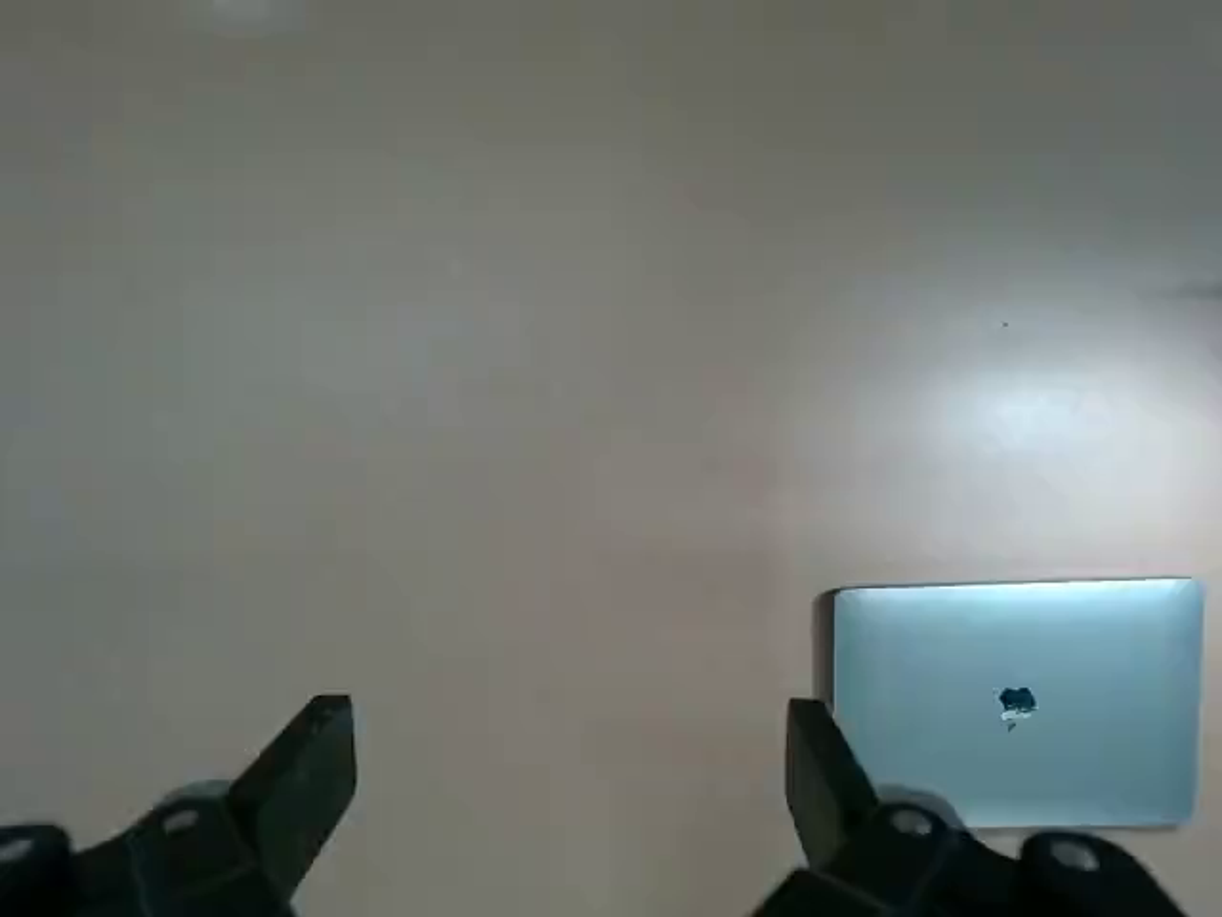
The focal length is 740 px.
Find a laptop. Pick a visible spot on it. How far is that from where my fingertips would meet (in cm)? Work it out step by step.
Where the fingertips would meet: at (575, 709), depth ≈ 15.6 cm
Laptop: at (1037, 705), depth ≈ 60.6 cm
Forward = object depth - fingertip depth = 60.6 - 15.6 = 45.0 cm
Right of the fingertips ≈ 35.7 cm
Down from the fingertips ≈ 14.5 cm
Straight-line distance = √(forward² + right² + down²) = √(45.0² + 35.7² + 14.5²) = 59.2 cm
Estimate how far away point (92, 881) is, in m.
0.094
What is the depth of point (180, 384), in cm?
60.1
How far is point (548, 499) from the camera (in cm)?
60.6
